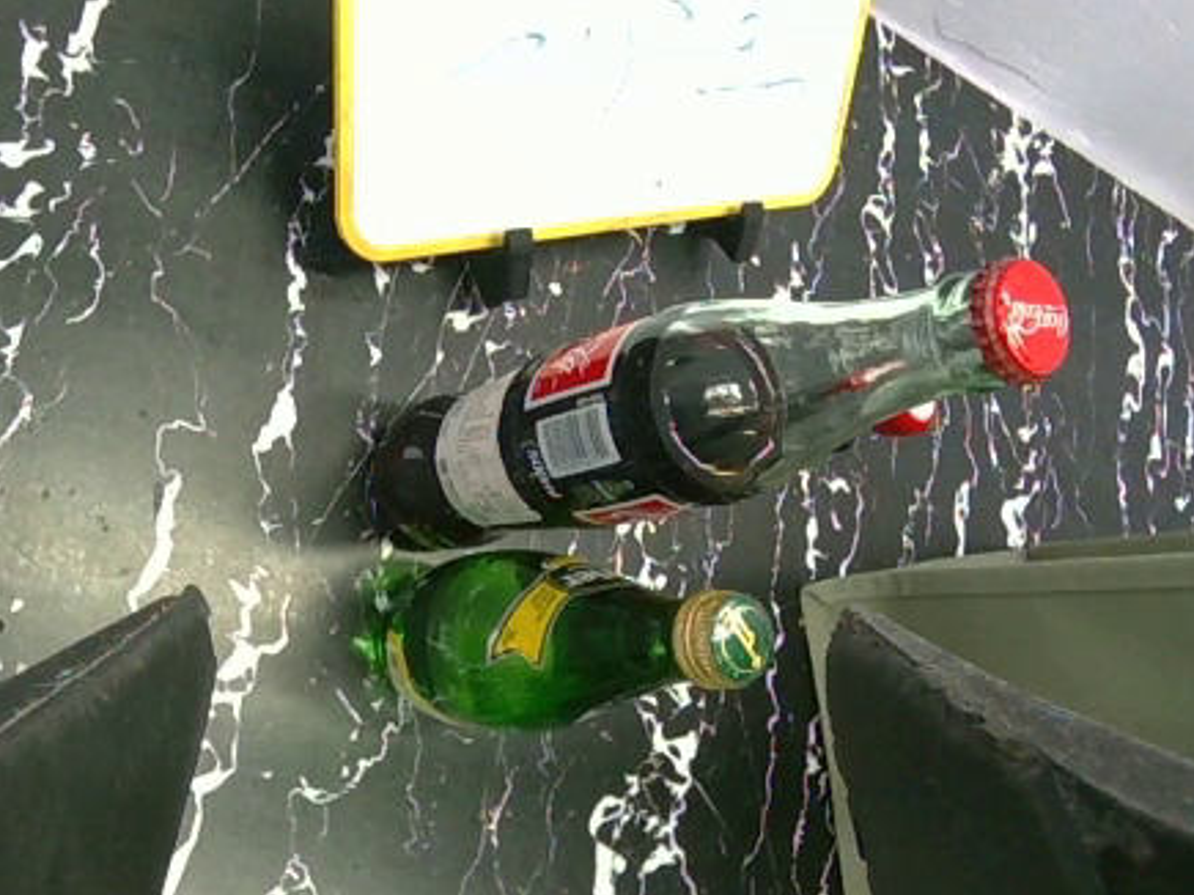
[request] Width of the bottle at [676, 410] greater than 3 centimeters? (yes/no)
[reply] yes
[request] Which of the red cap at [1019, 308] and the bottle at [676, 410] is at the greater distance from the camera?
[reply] bottle
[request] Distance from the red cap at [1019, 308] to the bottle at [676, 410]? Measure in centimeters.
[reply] 9.4
